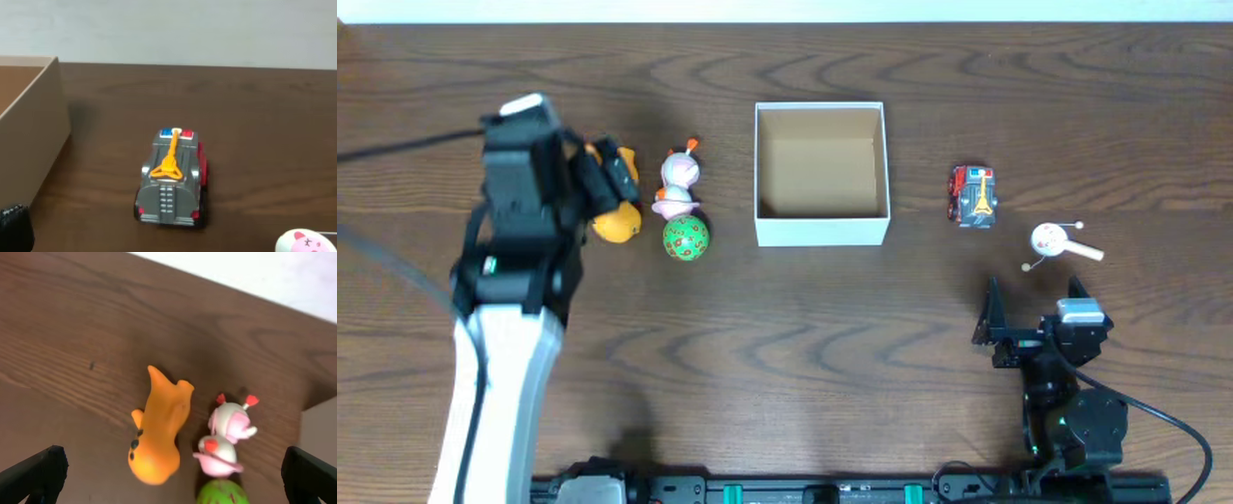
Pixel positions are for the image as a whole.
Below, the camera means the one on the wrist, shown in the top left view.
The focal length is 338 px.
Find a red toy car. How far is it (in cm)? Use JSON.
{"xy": [173, 182], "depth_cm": 27.5}
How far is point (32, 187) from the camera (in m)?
0.331
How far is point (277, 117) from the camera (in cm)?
47.0
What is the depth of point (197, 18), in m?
0.581
